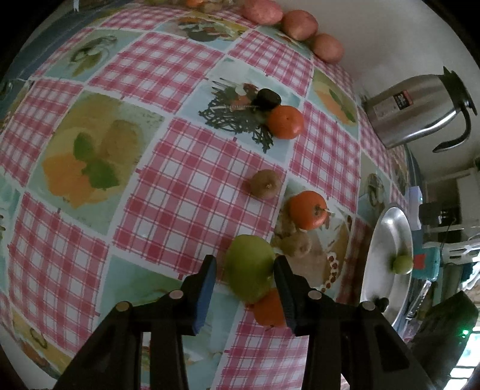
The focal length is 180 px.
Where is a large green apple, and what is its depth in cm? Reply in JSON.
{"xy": [249, 256], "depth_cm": 12.4}
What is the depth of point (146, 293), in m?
0.119
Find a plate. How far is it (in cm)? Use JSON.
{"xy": [392, 235], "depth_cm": 26.1}
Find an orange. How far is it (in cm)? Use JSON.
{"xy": [285, 119], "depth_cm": 15.7}
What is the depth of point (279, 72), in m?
0.200
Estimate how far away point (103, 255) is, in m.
0.110
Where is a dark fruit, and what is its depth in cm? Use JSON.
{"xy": [265, 184], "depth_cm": 14.5}
